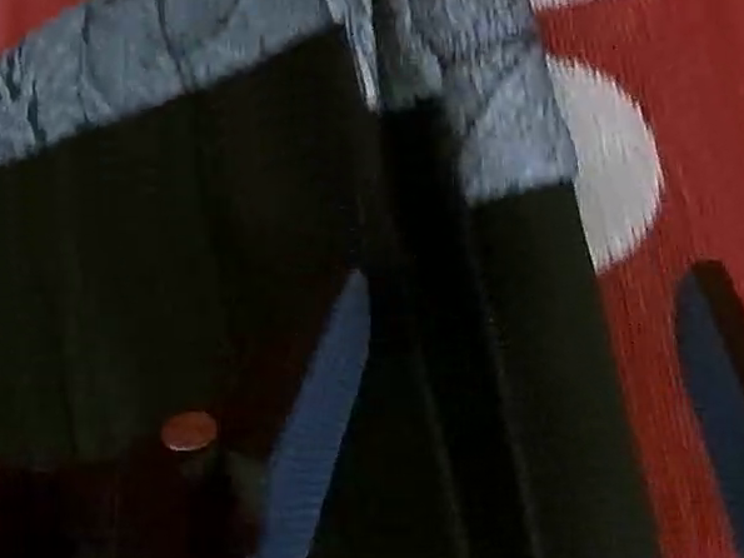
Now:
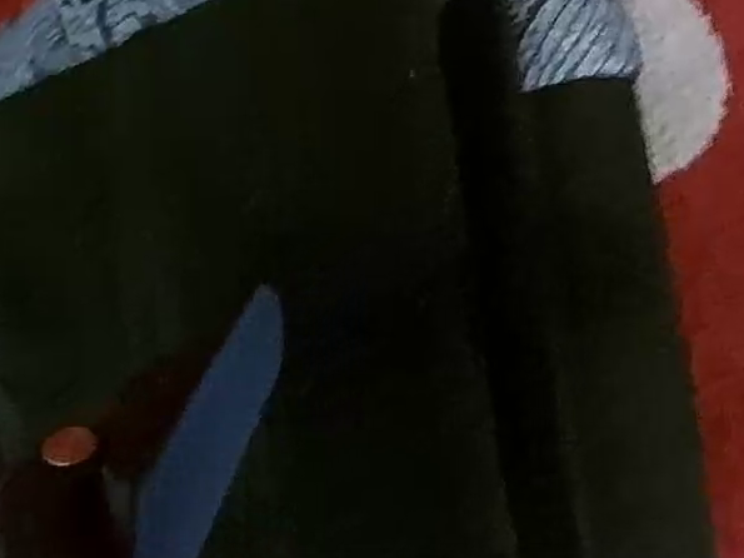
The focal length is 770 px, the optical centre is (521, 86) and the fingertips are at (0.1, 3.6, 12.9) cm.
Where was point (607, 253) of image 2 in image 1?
[557, 355]
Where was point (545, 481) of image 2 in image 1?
[506, 550]
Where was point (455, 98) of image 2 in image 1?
[400, 215]
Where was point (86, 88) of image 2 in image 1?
[21, 183]
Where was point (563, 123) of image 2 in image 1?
[507, 234]
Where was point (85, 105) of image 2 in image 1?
[20, 200]
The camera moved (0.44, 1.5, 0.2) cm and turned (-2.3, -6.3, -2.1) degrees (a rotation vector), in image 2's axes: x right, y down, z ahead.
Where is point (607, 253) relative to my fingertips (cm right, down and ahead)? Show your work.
Match in image 1: (557, 355)
Lens distortion: too large to triangulate
Depth: about 14.1 cm
Right of the camera = (x - centre x) * depth / focal length = (607 - 521) * 14.1 / 770 = 1.6 cm
Down from the camera = (y - centre y) * depth / focal length = (253 - 86) * 14.1 / 770 = 3.1 cm
Offset = (right, down, depth) - fingertips = (1.6, 3.1, 14.1) - (0.1, 3.6, 12.9) = (1.5, -0.5, 1.2) cm
Would closing now pinch that exact spot? maybe
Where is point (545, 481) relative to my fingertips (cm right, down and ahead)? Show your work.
Match in image 1: (506, 550)
Lens distortion: too large to triangulate
Depth: about 12.1 cm
Right of the camera: about 0.4 cm
Down from the camera: about 6.8 cm
Offset = (right, down, depth) - fingertips = (0.4, 6.8, 12.1) - (0.1, 3.6, 12.9) = (0.3, 3.2, -0.8) cm
Would closing now pinch that exact spot? no
